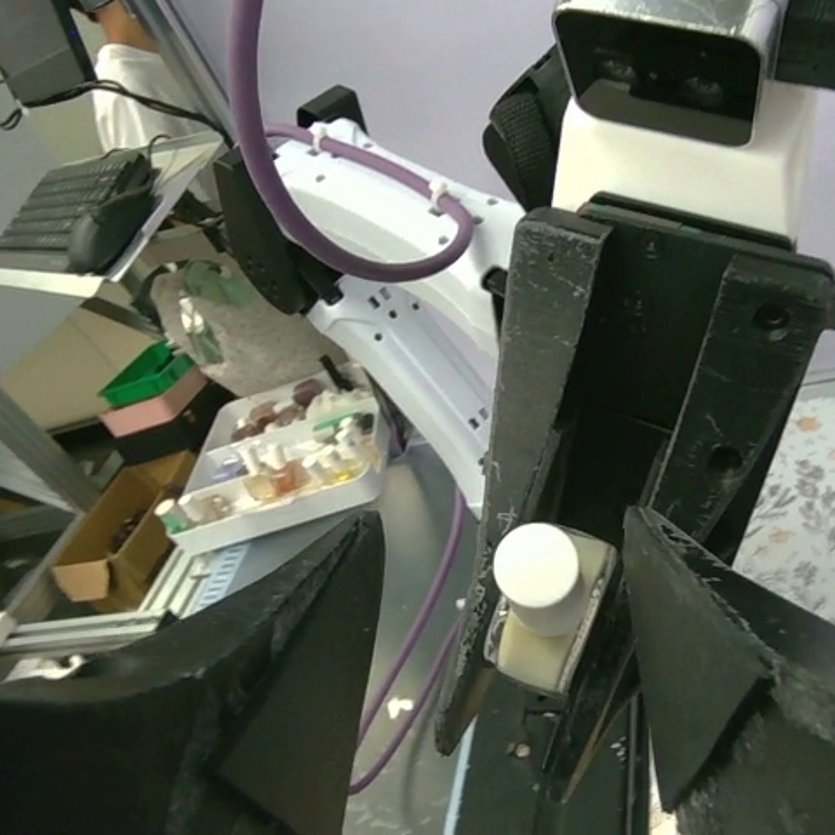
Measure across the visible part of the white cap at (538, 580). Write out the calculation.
Actual size ≈ 1.5 cm
Opposite edges: (500, 588), (580, 572)
Size in pixels = √((580 - 500)² + (588 - 572)²) = 82 px
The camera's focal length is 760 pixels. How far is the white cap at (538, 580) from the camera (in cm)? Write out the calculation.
Depth = focal length × actual size / size in pixels = 760 × 1.5 / 82 = 13.9 cm
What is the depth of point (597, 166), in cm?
18.3
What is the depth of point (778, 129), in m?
0.164
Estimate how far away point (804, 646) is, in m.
0.078
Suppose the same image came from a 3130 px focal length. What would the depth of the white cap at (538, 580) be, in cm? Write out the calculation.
Depth = focal length × actual size / size in pixels = 3130 × 1.5 / 82 = 57.3 cm
